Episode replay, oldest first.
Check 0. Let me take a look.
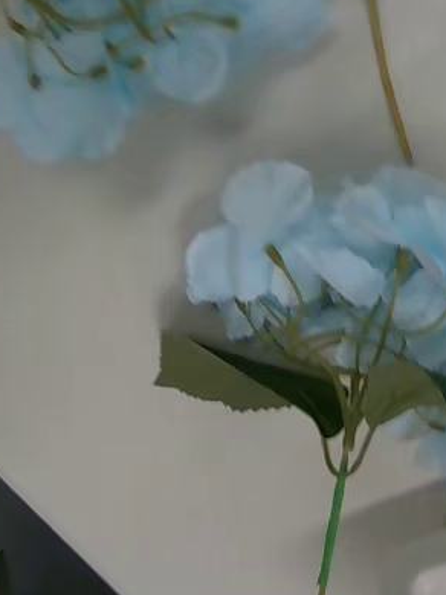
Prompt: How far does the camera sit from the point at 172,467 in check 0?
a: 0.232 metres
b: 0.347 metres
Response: b

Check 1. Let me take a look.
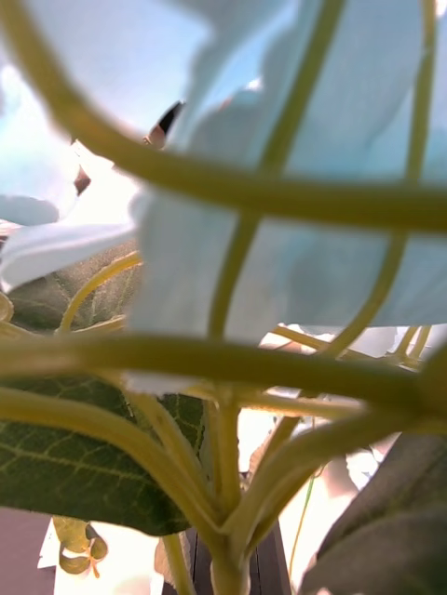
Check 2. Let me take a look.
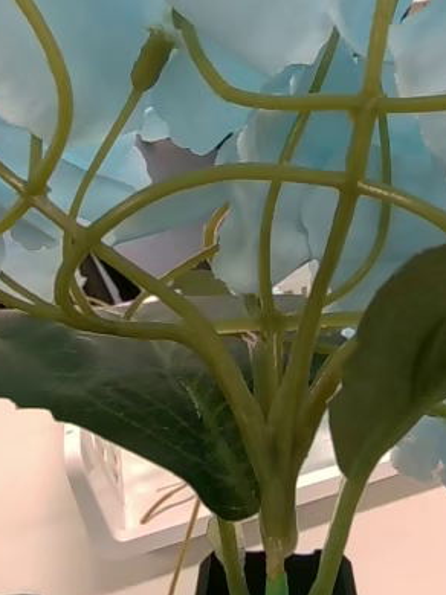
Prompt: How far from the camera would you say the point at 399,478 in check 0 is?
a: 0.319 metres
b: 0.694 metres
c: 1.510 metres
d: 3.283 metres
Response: a

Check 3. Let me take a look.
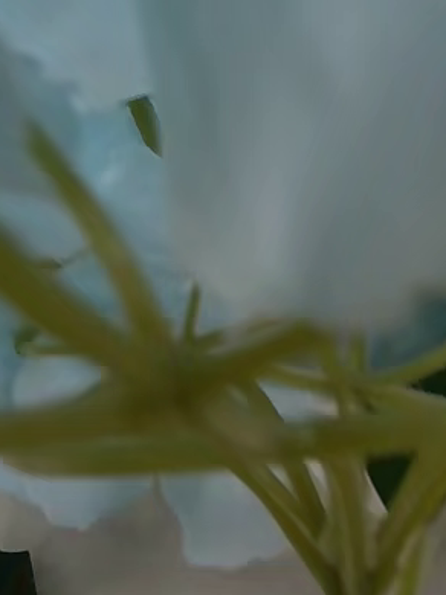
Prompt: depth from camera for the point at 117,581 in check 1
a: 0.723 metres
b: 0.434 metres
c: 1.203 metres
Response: b

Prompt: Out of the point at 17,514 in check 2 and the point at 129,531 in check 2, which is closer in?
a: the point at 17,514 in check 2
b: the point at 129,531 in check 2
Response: b

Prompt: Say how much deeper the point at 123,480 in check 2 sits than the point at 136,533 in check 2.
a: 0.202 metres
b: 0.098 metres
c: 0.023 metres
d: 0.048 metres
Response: b

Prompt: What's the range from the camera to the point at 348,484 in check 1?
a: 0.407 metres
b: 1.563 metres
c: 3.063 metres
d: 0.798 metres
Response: a

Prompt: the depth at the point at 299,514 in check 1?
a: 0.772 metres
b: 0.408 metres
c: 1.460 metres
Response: b

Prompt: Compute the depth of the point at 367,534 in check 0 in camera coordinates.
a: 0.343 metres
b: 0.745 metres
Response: a

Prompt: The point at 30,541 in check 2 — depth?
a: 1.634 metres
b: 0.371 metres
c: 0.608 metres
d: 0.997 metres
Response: c

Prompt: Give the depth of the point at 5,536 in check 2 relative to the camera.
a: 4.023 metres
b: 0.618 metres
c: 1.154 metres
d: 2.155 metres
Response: b

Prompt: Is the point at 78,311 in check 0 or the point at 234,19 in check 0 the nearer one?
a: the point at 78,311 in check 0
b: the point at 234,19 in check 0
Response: b

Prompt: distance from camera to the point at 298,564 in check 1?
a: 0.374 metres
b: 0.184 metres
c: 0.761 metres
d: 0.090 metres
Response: a

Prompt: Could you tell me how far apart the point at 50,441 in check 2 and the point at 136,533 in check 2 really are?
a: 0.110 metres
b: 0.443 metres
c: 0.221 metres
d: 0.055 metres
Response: c

